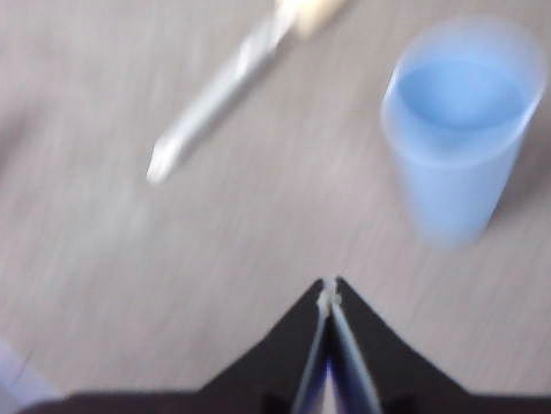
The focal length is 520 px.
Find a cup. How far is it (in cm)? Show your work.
Position in the image: (466, 88)
Edges: (386, 96), (518, 150)
Span in pixels = sqrt((518 - 386)**2 + (150 - 96)**2) = 143 px
Actual span ~ 8.3 cm
Distance = focal length * actual span / span in pixels = 520 * 8.3 / 143 = 30.2 cm
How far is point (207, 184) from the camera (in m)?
0.441
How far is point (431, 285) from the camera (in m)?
0.352
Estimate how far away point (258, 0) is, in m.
0.584
